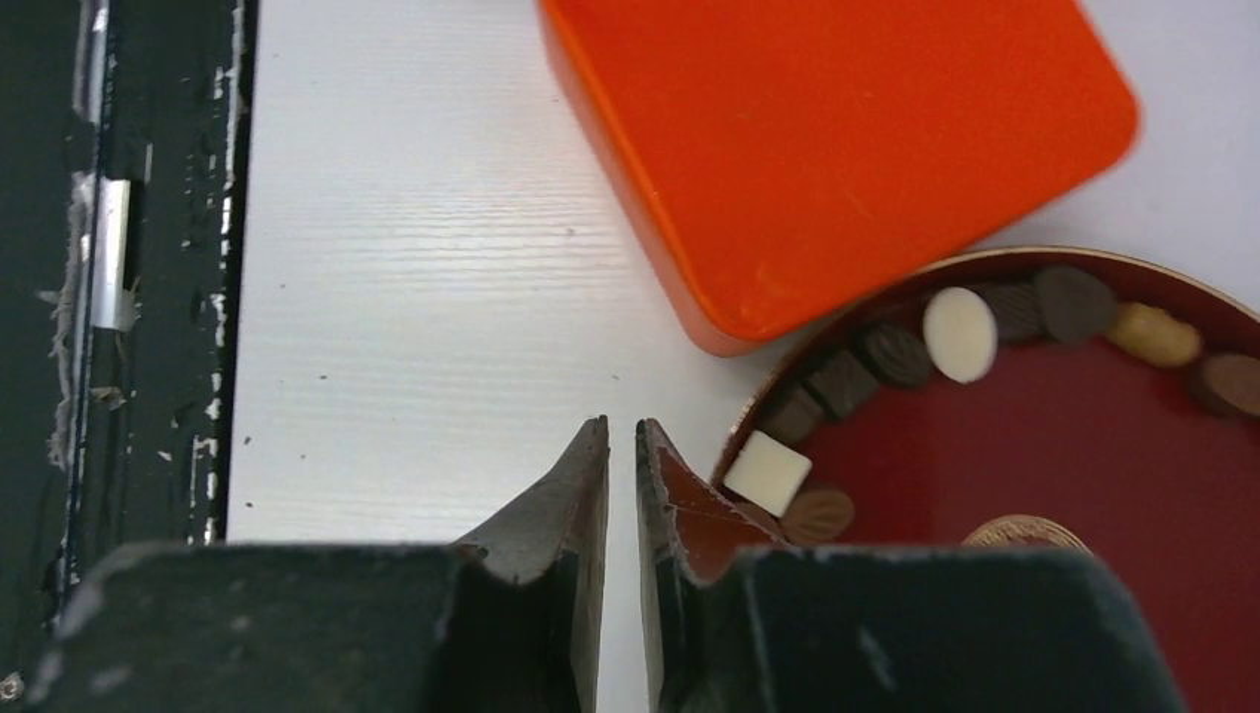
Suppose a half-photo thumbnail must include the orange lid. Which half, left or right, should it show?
Right
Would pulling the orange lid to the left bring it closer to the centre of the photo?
Yes
